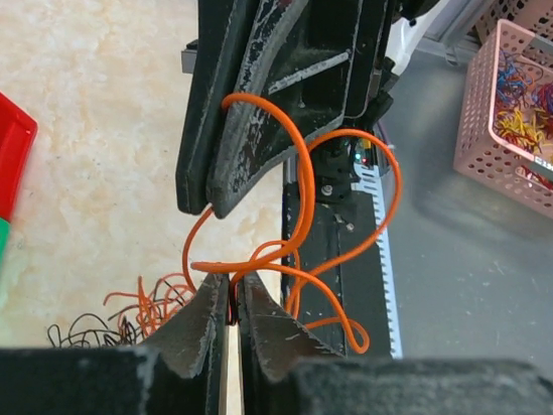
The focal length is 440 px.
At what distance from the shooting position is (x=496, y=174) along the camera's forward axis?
2.048 feet

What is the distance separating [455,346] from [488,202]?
0.232 meters

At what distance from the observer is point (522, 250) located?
2.008 feet

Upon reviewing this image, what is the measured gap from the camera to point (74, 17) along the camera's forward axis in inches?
22.26

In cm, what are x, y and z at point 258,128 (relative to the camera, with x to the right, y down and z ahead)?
(-0.5, -2.1, 11.8)

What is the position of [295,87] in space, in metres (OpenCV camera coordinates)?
(0.006, -0.041, 0.151)

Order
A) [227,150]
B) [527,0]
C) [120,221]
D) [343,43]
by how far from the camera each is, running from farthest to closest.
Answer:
[527,0], [120,221], [343,43], [227,150]

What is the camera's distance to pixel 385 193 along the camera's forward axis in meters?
0.583

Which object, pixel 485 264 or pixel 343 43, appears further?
pixel 485 264

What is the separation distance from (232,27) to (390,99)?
38.9 cm

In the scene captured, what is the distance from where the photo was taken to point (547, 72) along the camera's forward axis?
2.533 ft

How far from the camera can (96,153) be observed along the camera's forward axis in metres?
0.473

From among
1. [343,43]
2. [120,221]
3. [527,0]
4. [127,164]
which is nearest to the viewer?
[343,43]

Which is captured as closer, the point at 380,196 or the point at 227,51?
the point at 227,51

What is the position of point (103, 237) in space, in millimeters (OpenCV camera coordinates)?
(-177, 30, 428)

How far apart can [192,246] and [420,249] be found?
0.931 feet

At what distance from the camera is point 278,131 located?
140mm

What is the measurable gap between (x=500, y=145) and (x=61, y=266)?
20.96 inches

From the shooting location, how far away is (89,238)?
1.383ft

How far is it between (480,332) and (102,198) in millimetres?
453

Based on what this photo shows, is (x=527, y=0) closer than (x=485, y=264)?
No

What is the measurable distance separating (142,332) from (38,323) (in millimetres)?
347

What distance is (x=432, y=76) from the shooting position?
758mm
